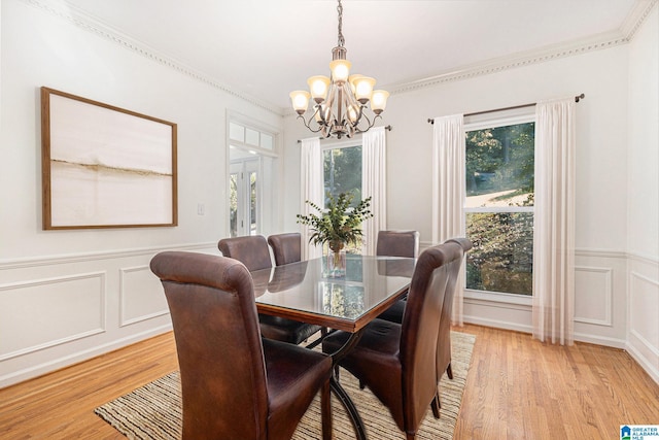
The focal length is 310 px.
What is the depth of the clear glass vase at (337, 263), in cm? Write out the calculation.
Opposite edges: (330, 249), (330, 278)
Physical span ≈ 21.3 cm
Span in pixels = 278 - 249 = 29 px
Distance = focal length · physical span / span in pixels = 310 · 21.3 / 29 = 227.7 cm
